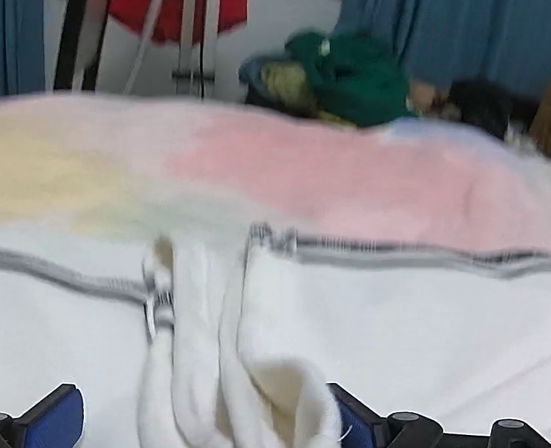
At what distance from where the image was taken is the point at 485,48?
176.3cm

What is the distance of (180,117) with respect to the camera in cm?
53.3

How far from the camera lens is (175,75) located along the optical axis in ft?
4.350

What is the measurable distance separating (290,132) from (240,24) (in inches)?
36.53

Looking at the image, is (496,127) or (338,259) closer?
(338,259)

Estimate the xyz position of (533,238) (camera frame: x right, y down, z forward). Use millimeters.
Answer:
(298, 8, 502)

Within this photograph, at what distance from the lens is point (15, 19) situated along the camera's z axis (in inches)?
57.16

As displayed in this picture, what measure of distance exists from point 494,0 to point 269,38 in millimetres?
938

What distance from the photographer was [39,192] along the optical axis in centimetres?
36.6

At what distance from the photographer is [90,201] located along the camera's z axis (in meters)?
0.374

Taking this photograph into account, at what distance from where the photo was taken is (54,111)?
0.490 metres

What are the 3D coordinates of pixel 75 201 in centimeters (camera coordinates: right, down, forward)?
(-15.9, -2.0, 36.7)

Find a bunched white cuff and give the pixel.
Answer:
(299, 430)

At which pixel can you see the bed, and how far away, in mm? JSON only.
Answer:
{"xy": [260, 163], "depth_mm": 505}

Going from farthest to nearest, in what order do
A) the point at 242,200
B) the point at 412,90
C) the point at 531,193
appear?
the point at 412,90
the point at 531,193
the point at 242,200

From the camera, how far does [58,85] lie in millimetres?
928

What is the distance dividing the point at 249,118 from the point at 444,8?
1464 mm

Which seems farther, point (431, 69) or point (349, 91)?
point (431, 69)

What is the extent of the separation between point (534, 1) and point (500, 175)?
1.598 meters
